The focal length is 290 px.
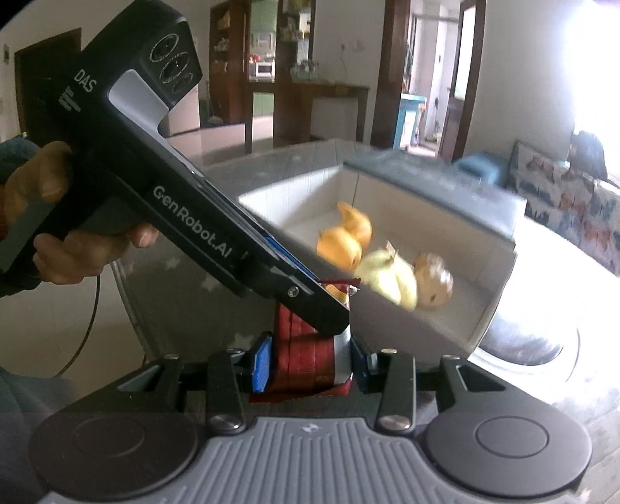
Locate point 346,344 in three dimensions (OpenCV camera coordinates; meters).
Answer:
(0.015, 0.032, 0.116)

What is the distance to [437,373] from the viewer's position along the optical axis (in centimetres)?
8.2

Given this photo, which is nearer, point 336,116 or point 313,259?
point 313,259

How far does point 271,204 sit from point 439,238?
0.692 feet

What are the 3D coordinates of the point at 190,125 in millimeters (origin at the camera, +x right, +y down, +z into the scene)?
(-1723, -2022, 3551)

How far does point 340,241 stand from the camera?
0.943 ft

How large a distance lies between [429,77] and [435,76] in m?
0.109

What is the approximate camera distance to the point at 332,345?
0.378 ft

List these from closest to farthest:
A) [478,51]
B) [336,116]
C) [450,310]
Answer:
1. [450,310]
2. [478,51]
3. [336,116]

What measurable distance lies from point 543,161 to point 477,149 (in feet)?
1.839

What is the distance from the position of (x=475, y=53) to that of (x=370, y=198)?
207.2 centimetres

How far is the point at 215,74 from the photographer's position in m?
3.598

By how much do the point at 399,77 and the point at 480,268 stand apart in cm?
255.1

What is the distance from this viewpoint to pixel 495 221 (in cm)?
31.6

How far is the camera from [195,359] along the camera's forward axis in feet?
0.738

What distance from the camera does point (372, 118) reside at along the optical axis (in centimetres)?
233.9

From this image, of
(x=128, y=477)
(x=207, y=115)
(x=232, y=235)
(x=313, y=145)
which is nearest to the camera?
(x=128, y=477)

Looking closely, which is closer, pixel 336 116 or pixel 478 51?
pixel 478 51

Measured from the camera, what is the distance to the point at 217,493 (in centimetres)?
3.4

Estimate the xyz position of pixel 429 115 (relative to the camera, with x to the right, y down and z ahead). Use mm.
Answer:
(1752, -2199, 3573)

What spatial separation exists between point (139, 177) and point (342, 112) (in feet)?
9.212

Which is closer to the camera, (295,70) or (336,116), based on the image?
(295,70)

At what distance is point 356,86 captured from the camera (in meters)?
2.102
